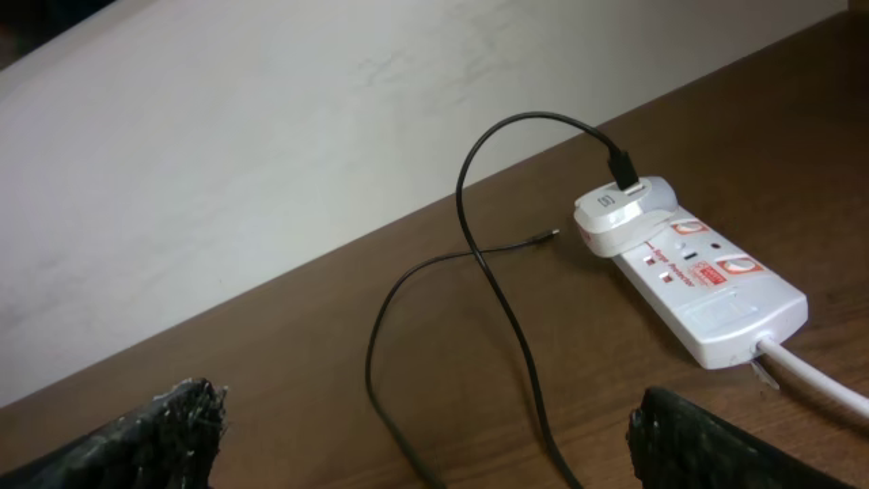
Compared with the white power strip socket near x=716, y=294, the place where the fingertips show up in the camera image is lower.
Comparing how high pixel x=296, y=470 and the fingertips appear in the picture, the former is lower.
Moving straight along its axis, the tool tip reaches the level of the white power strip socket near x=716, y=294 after 0.156 m.
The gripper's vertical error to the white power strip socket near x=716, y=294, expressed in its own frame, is 0.066 m down.
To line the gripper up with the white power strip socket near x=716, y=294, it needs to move 0.171 m to the right.
